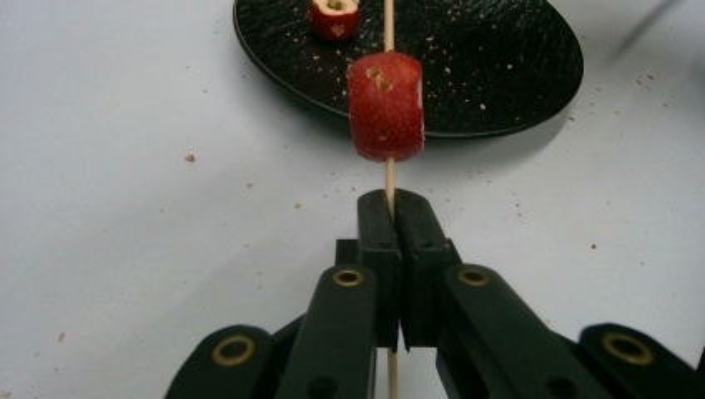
- the point at (248, 245) camera distance: 146mm
- more distant of the point at (471, 133) / the point at (398, 226): the point at (471, 133)
- closer one (the point at (275, 363), the point at (403, 320)): the point at (275, 363)
- estimated depth of the point at (531, 182): 181mm
- direct distance the point at (531, 182)–the point at (398, 226): 122mm
- Distance (the point at (403, 320), the point at (275, 363)): 33mm
